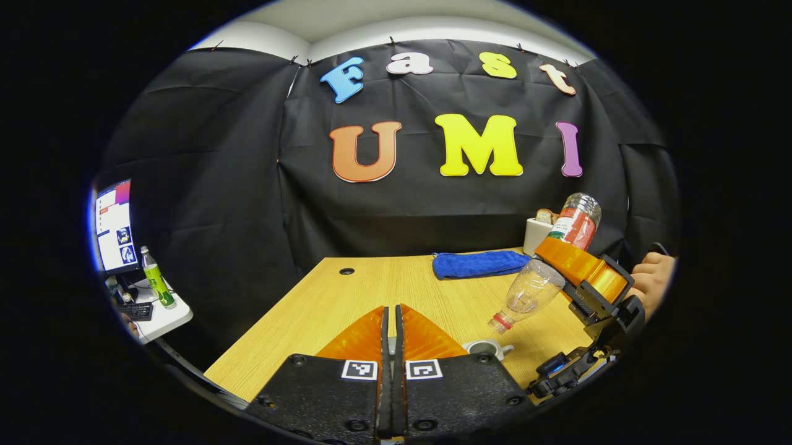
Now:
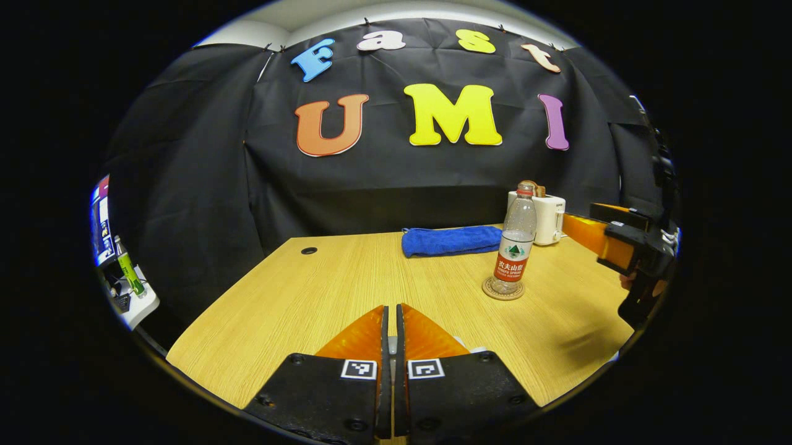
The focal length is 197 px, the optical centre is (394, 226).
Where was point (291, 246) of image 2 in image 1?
[328, 266]
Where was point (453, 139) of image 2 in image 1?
[479, 171]
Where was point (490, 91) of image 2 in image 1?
[513, 121]
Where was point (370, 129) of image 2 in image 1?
[404, 158]
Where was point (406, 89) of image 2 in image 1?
[436, 119]
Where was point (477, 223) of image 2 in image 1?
[498, 248]
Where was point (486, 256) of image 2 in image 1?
[507, 278]
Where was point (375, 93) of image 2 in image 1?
[407, 121]
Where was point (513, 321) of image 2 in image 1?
[530, 332]
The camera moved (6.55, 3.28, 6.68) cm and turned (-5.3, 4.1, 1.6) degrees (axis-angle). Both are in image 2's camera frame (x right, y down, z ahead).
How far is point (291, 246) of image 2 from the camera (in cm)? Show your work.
Same point in image 1: (328, 266)
Lens distortion: too large to triangulate
Estimated depth ~ 61.2 cm
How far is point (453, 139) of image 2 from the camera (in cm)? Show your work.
Same point in image 1: (479, 171)
Lens distortion: too large to triangulate
Estimated depth ~ 61.5 cm
